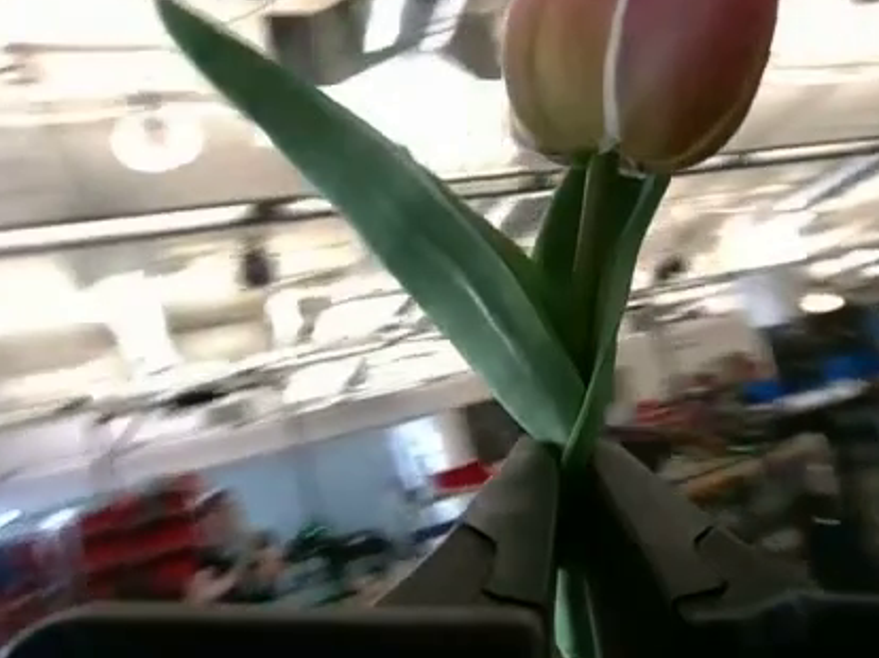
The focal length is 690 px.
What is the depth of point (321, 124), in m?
0.10
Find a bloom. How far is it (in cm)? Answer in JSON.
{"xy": [635, 52], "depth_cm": 9.3}
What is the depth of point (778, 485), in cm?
377.7
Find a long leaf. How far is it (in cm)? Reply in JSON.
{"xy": [427, 240], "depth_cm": 9.8}
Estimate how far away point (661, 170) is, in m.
0.10
